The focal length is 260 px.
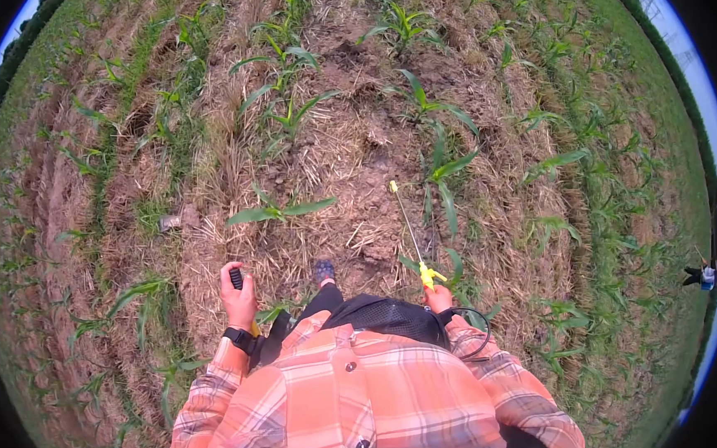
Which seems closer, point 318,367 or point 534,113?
point 318,367

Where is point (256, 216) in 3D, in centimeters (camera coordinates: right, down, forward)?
(-42.3, -3.3, 99.6)

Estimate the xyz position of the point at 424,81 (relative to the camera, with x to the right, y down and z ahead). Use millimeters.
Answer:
(447, -940, 1454)

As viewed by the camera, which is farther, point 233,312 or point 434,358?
point 233,312

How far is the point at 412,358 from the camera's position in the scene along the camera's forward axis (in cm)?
23.6

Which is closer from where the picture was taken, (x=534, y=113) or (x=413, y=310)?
(x=413, y=310)

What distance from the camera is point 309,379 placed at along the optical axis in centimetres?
21.0

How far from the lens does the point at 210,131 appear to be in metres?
1.207

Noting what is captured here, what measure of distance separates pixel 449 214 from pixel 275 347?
84.1 centimetres

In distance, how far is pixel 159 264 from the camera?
44.54 inches

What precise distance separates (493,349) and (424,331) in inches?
5.53

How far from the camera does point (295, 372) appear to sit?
8.66 inches

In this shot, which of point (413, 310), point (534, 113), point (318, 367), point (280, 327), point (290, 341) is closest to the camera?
point (318, 367)

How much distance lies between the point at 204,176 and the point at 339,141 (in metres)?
0.763

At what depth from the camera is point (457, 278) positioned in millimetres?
1021

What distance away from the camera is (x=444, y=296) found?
0.578 m

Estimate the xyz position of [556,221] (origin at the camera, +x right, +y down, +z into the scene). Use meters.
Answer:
(1.144, -0.017, 1.143)

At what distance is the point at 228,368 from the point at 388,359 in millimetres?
277

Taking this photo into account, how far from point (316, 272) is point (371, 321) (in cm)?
85.7

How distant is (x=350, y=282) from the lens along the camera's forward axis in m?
1.204

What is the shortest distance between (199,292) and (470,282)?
4.689 ft

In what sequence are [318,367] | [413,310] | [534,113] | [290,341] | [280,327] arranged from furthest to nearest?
[534,113] → [280,327] → [290,341] → [413,310] → [318,367]

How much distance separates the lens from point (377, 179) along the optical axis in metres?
1.256
